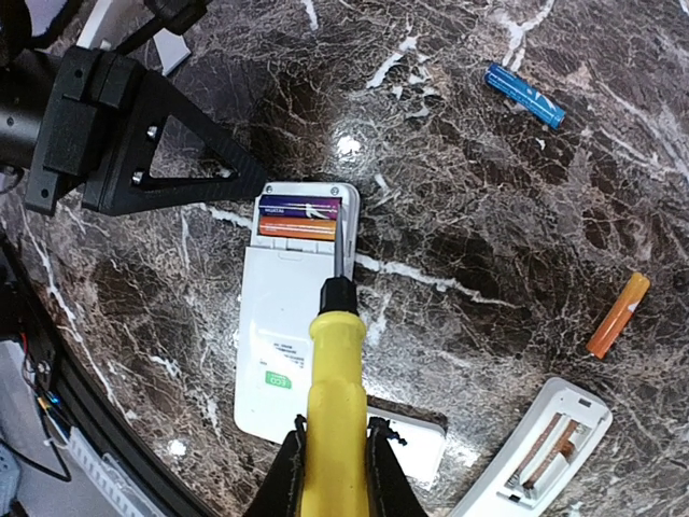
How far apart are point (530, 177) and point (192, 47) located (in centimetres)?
23.4

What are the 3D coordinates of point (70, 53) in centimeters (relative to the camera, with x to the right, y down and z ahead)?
(-9.4, -7.3, 9.4)

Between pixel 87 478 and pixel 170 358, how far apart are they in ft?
0.75

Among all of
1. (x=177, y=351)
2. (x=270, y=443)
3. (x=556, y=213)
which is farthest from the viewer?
(x=177, y=351)

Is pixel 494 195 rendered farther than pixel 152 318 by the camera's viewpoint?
No

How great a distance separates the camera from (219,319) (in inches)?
8.36

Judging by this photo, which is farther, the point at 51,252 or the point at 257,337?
the point at 51,252

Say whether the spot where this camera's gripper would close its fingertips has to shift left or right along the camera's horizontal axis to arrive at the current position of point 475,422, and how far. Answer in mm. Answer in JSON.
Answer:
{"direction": "right", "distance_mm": 70}

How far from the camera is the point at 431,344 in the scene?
0.17 m

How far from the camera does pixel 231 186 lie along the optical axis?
0.17 metres

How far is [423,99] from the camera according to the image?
0.554ft

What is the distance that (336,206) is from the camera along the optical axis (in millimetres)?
171

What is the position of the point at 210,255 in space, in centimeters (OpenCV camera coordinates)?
(-7.4, -0.2, 21.3)

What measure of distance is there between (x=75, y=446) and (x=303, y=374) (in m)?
0.31

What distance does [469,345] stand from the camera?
0.537 feet

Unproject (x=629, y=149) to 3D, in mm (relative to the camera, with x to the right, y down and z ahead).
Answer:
(143, -53, 133)

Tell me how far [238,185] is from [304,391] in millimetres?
106

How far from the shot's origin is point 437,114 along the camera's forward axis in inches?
6.56

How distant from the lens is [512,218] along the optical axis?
15.6cm

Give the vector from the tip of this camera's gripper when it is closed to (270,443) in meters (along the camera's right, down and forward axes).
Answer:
(-0.039, 0.060, 0.109)

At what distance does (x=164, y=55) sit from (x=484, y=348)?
0.942ft

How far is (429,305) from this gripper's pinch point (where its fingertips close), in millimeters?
94

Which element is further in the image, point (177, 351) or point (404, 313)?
point (177, 351)

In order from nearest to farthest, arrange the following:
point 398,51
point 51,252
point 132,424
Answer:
point 398,51, point 132,424, point 51,252

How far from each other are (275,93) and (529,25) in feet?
0.48

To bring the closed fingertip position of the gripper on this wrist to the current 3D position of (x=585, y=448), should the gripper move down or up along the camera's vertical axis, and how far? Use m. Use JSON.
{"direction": "down", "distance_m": 0.033}

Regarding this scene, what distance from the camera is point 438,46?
0.17m
